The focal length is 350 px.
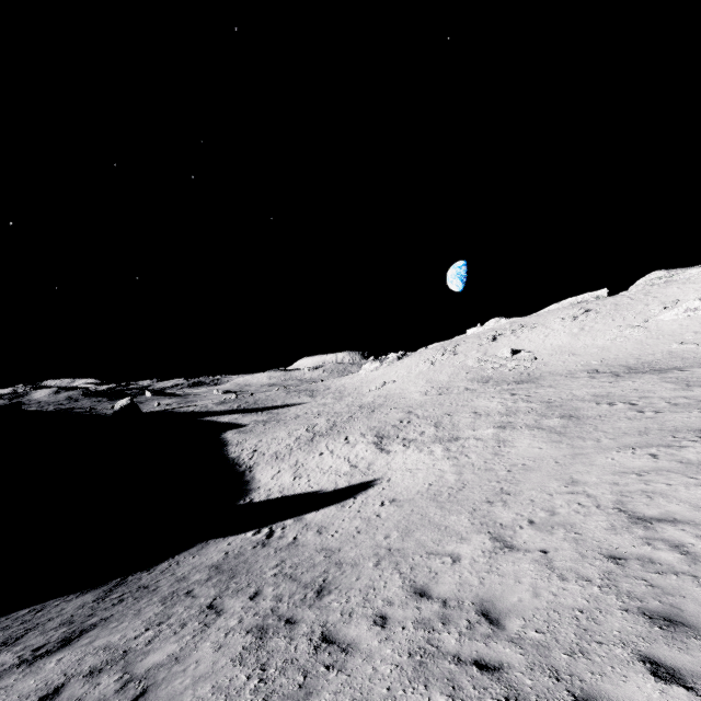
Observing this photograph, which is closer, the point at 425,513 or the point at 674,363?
the point at 425,513

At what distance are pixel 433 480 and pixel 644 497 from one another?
9.39m

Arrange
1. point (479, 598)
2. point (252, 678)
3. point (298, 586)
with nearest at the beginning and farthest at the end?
1. point (252, 678)
2. point (479, 598)
3. point (298, 586)

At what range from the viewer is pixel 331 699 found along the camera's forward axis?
475 cm

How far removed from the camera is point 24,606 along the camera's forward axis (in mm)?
11016

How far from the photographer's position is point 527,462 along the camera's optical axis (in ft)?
52.6

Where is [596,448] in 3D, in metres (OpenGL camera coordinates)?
(10.71, -4.27, -15.27)

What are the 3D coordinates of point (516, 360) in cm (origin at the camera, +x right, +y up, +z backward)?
(2262, -142, -4778)

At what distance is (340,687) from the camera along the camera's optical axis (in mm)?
4957

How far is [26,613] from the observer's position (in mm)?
10383

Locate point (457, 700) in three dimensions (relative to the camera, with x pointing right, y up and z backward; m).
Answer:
(1.30, -4.26, -4.27)

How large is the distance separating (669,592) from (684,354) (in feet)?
125

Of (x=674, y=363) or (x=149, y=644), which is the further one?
(x=674, y=363)

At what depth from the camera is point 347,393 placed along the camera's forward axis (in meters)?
66.5

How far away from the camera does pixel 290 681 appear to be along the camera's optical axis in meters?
5.30

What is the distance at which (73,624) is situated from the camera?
9.15 meters

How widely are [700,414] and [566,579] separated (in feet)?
49.1

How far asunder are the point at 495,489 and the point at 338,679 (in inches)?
415

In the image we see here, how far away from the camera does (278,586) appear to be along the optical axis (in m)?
9.48

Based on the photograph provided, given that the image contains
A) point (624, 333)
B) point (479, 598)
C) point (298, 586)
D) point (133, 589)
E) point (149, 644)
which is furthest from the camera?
point (624, 333)

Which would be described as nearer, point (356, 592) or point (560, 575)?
point (560, 575)

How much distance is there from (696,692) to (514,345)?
55225 mm

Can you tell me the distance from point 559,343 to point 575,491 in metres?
43.9
